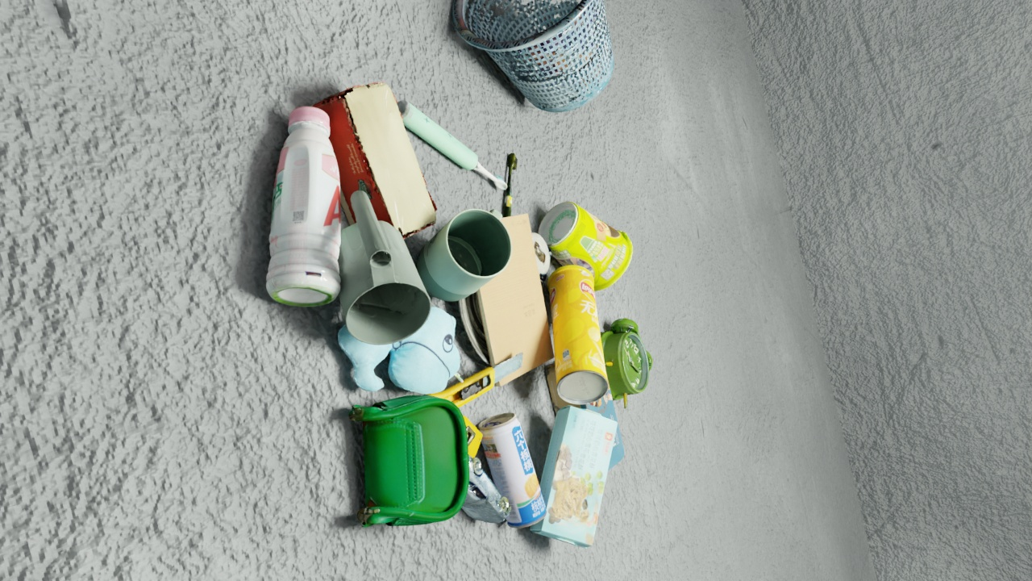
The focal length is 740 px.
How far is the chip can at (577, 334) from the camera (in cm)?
105.3
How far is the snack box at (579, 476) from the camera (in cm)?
99.7
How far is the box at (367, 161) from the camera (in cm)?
81.2
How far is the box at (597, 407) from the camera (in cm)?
110.2
